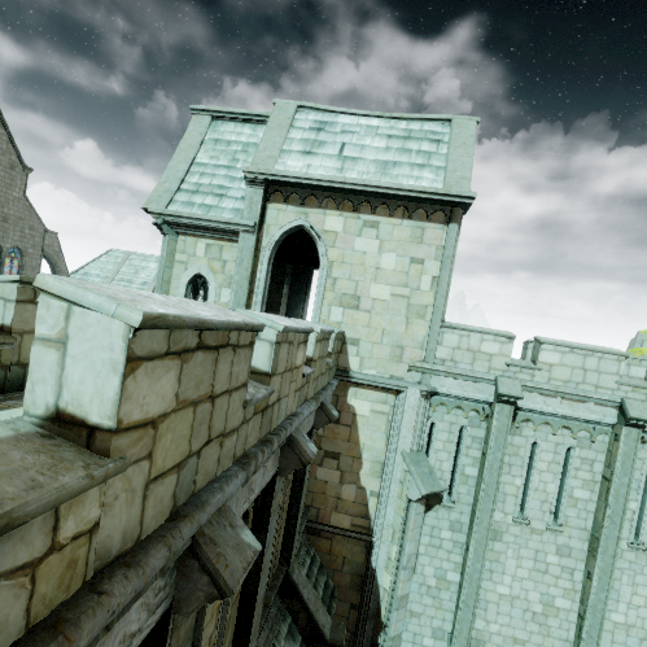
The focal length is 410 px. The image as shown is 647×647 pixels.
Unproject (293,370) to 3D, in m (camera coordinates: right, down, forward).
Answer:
(-0.46, 0.72, 6.36)

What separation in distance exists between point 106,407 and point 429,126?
13.8m

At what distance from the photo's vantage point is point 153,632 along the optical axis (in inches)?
124

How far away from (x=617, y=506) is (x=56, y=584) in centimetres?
1392

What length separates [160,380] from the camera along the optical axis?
2.50 meters

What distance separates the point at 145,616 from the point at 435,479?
10.6 m

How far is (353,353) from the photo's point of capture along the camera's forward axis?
1290cm

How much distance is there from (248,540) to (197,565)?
1.82 ft

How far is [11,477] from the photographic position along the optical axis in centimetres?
174

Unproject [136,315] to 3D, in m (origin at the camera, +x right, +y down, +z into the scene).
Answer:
(-0.96, -0.04, 2.14)

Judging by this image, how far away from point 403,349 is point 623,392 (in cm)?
625

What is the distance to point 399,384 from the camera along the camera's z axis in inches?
486

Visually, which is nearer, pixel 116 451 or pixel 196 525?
pixel 116 451

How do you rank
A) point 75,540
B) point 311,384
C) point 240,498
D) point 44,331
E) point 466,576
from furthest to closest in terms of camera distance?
point 466,576 → point 311,384 → point 240,498 → point 44,331 → point 75,540

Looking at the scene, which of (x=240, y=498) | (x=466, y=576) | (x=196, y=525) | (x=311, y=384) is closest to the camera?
(x=196, y=525)

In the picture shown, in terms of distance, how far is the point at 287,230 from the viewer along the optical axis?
13329mm

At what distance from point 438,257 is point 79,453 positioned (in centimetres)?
1181

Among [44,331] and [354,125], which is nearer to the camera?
[44,331]

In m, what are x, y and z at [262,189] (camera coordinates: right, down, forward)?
(-1.89, -4.14, 13.08)

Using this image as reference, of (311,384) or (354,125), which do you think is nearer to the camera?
(311,384)

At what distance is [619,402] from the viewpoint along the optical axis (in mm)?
11627

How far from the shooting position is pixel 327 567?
505 inches

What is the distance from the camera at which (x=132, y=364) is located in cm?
222
